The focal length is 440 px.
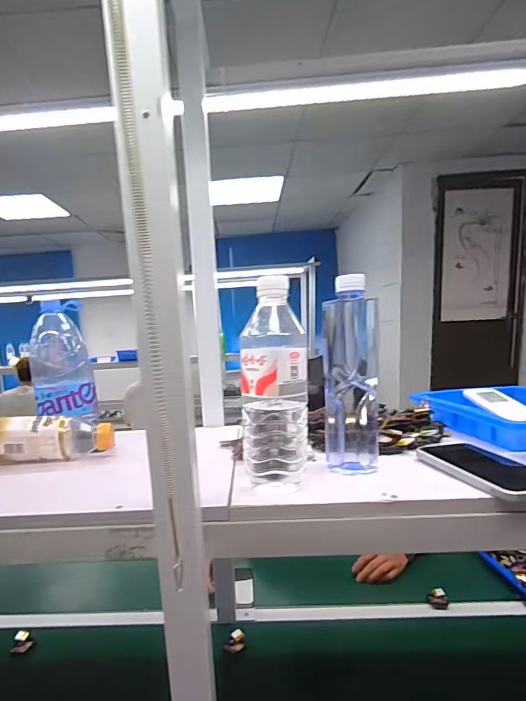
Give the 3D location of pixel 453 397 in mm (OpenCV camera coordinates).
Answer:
(305, 88, 742)

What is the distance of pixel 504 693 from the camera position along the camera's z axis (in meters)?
1.133

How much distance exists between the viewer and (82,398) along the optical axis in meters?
0.745

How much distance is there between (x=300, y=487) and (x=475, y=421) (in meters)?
0.331

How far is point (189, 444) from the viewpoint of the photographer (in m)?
0.394

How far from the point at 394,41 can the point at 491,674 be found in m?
2.126

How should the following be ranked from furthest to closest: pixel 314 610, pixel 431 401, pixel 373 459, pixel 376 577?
1. pixel 376 577
2. pixel 314 610
3. pixel 431 401
4. pixel 373 459

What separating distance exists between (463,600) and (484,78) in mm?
1052

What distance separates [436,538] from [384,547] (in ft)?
0.399

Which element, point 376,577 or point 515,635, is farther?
point 515,635

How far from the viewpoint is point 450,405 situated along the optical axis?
724 mm

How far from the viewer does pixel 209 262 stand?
84.2 centimetres

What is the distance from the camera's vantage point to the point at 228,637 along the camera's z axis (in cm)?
76.9

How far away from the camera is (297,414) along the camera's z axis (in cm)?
47.7

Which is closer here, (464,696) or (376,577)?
(376,577)

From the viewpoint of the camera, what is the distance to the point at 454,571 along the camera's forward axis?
98.0 cm

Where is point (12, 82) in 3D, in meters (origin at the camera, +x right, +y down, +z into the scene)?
(-1.077, -1.095, 2.027)

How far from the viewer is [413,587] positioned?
0.951 meters

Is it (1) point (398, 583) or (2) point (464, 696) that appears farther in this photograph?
(2) point (464, 696)

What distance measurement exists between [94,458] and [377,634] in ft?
3.526

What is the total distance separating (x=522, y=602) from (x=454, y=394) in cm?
49.9

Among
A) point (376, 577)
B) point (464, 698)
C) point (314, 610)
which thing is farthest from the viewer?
point (464, 698)

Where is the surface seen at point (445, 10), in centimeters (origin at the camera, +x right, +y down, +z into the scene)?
(62.0, -113.7, 181.7)
